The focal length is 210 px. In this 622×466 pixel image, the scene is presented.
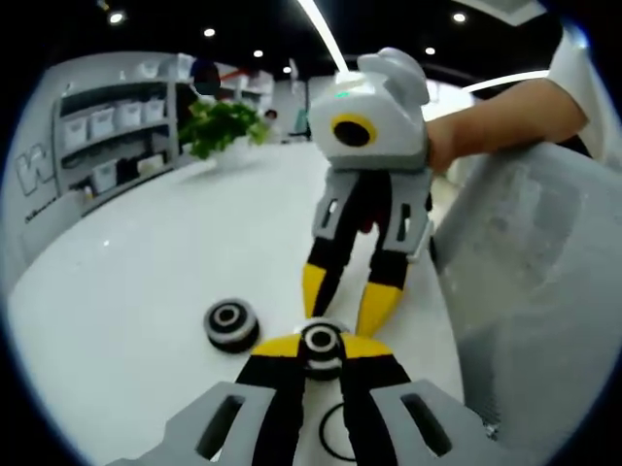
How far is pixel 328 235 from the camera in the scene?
0.510 ft

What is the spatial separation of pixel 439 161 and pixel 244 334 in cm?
23.3

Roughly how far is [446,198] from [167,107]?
413.3cm

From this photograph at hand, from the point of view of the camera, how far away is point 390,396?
0.050m

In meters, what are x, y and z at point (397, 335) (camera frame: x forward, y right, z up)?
(0.141, 0.063, -0.075)

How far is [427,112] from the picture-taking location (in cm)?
383.6

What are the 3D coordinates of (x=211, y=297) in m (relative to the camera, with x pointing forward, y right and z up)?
(0.176, -0.102, -0.056)

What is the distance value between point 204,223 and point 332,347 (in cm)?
30.1

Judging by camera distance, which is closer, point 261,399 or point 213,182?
point 261,399

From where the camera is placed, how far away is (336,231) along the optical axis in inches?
6.04

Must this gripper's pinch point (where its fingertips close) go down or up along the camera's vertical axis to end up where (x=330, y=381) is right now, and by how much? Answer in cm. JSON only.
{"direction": "down", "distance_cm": 3.4}

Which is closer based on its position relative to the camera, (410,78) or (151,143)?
(410,78)

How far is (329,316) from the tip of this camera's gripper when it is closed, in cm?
4.8

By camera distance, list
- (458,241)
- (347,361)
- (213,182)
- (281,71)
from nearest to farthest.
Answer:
1. (347,361)
2. (458,241)
3. (213,182)
4. (281,71)

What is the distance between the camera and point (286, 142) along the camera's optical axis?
1743 mm

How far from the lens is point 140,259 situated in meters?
0.225

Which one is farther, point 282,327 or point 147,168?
point 147,168

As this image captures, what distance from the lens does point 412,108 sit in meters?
0.101

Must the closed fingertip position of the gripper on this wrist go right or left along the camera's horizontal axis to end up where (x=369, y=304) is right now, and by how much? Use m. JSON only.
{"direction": "right", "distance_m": 0.030}

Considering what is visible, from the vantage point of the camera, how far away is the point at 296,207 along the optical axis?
365 millimetres

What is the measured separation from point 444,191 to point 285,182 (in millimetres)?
3750

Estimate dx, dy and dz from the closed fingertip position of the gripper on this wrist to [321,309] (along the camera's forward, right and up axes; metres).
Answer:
(0.037, 0.000, 0.005)

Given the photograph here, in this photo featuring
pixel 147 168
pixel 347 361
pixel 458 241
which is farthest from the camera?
pixel 147 168

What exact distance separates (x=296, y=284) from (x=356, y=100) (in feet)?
0.534

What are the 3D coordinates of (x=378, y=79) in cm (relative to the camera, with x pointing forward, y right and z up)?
(9.1, 3.6, 9.4)

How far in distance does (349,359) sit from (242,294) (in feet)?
0.434

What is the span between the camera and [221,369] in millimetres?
115
